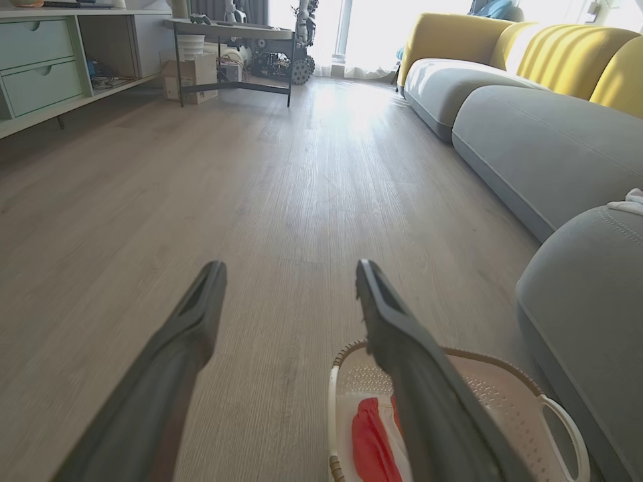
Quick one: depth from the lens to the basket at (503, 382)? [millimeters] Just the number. 515
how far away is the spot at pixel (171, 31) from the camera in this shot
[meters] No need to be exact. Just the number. 2.01
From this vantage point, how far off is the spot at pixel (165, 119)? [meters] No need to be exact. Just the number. 1.82
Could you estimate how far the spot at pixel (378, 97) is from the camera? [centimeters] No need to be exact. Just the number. 293
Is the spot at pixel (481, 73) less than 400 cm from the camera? Yes.
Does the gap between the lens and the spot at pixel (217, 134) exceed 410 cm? No.
